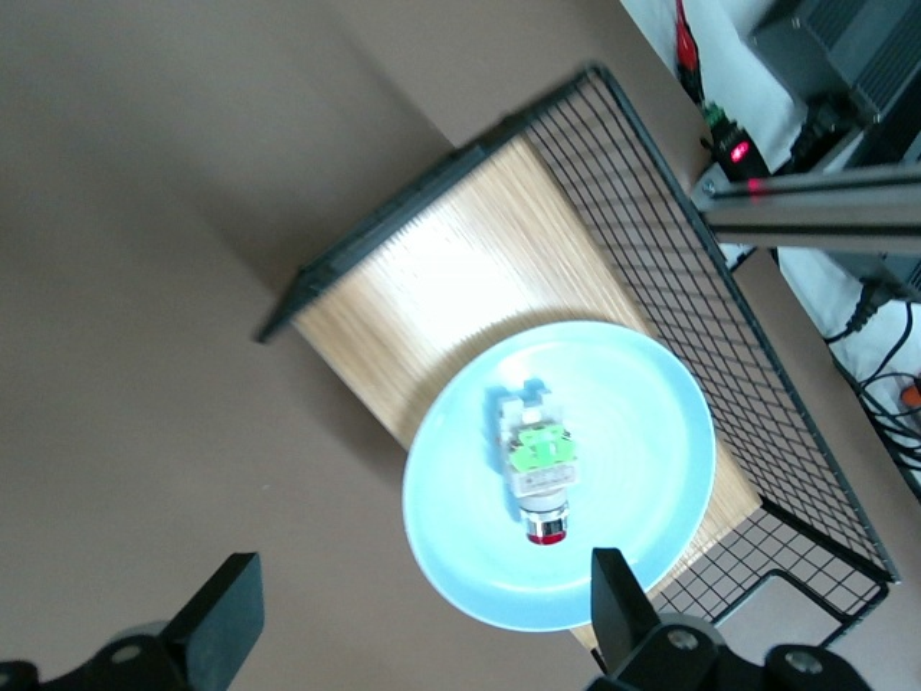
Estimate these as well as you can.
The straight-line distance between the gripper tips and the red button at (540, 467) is 137 mm.
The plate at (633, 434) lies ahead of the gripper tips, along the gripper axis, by 170 mm.
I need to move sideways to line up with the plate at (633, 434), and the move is 111 mm to the right.
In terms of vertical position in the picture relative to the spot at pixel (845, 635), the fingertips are further up.
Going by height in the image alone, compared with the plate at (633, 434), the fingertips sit lower.
